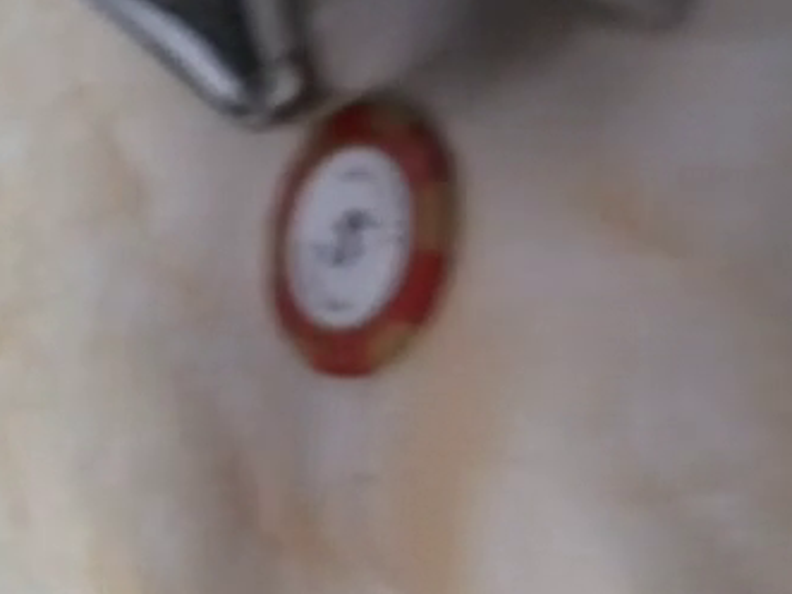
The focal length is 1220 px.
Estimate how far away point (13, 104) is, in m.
0.281
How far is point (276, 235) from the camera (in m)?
0.186
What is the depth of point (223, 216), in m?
0.204
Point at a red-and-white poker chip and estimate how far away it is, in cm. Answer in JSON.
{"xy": [364, 226], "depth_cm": 17.0}
